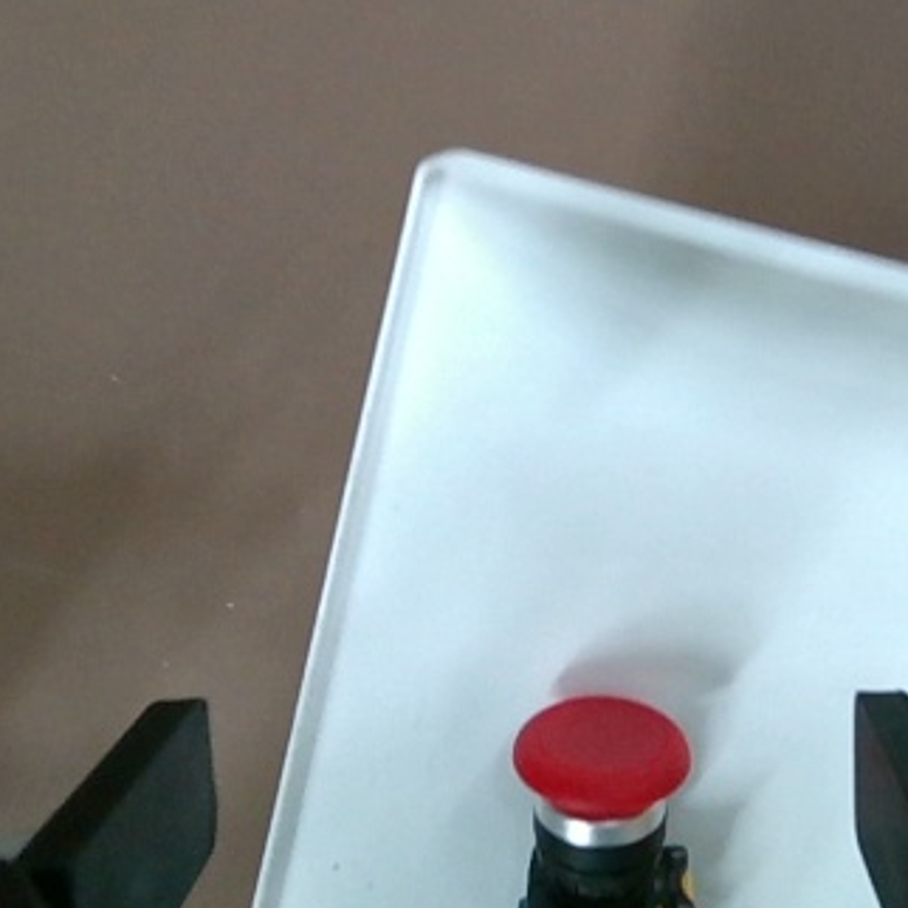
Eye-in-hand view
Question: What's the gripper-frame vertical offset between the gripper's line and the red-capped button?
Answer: Down 4.3 centimetres

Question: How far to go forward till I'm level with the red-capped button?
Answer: 6.6 centimetres

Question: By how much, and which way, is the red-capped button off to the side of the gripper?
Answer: Right 1.1 centimetres

